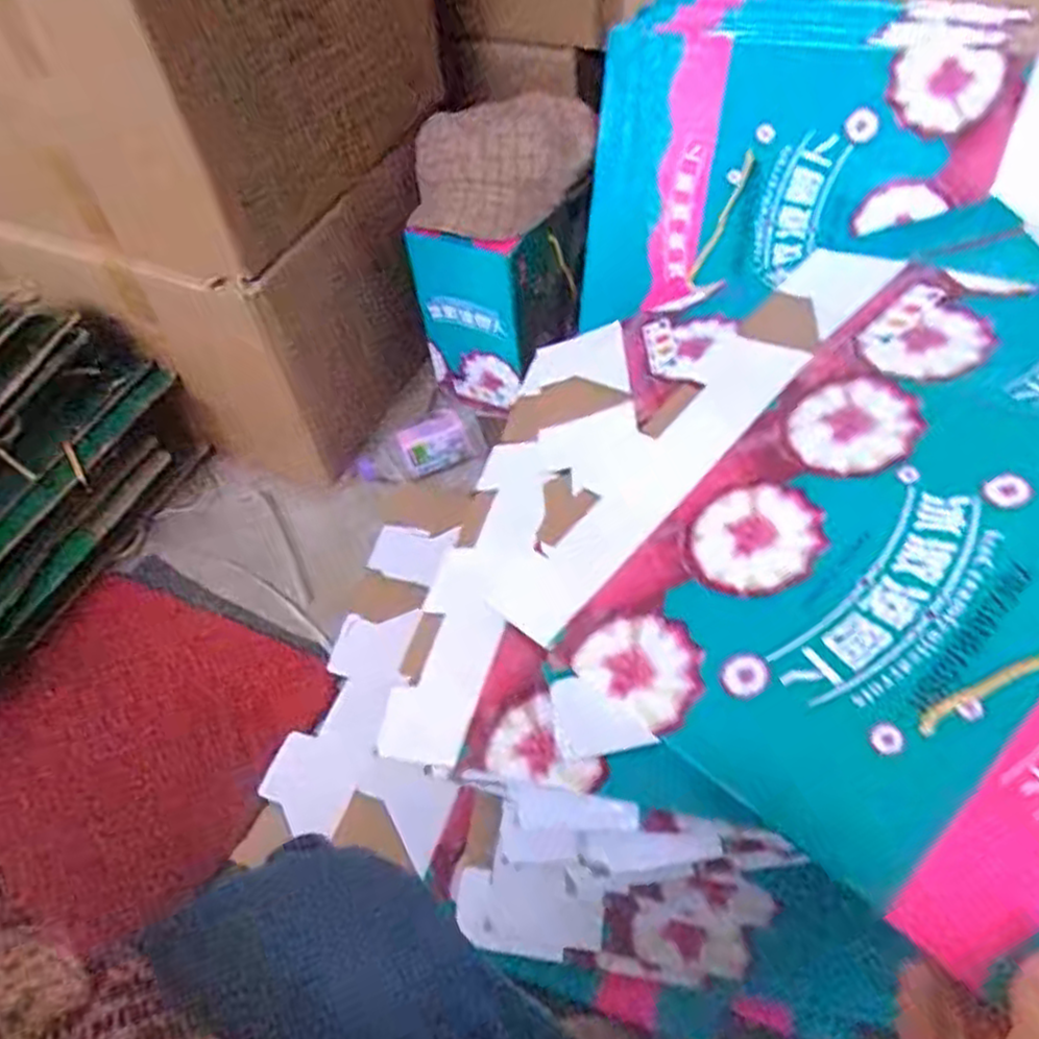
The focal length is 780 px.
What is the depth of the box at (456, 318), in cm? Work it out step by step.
Opposite edges: (464, 237), (470, 403)
Physical size ≈ 21.4 cm
Apparent size = sqrt((470 - 464)^2 + (403 - 237)^2) = 166 px
Distance = focal length * physical size / apparent size = 780 * 21.4 / 166 = 100.6 cm
